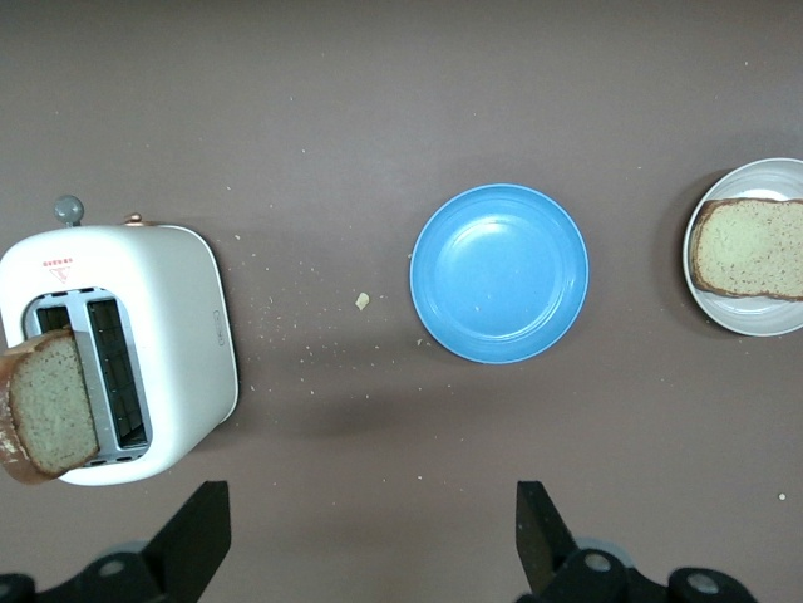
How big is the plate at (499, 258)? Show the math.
Actual size ~ 19.8 cm
Edges: (499, 184), (499, 362)
Apparent size = 362 - 184 = 178 px
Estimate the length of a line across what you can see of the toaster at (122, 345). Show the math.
Actual size ~ 21.4 cm
Edges: (92, 225), (154, 473)
Apparent size = sqrt((154 - 92)**2 + (473 - 225)**2) = 256 px
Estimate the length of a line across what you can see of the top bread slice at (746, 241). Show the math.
Actual size ~ 10.9 cm
Edges: (746, 199), (746, 297)
Apparent size = 297 - 199 = 98 px
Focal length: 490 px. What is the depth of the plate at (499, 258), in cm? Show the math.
Depth = focal length * actual size / apparent size = 490 * 19.8 / 178 = 54.5 cm
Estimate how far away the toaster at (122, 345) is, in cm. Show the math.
Depth = focal length * actual size / apparent size = 490 * 21.4 / 256 = 41.0 cm
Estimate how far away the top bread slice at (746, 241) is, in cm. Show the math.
Depth = focal length * actual size / apparent size = 490 * 10.9 / 98 = 54.5 cm
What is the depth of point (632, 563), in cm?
61.1
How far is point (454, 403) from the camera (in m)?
0.58
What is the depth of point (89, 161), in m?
0.53
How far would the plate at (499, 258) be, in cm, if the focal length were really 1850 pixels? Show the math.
Depth = focal length * actual size / apparent size = 1850 * 19.8 / 178 = 205.8 cm
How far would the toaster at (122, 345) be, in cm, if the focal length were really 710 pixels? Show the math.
Depth = focal length * actual size / apparent size = 710 * 21.4 / 256 = 59.4 cm
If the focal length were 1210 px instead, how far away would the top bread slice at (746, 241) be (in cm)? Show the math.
Depth = focal length * actual size / apparent size = 1210 * 10.9 / 98 = 134.6 cm
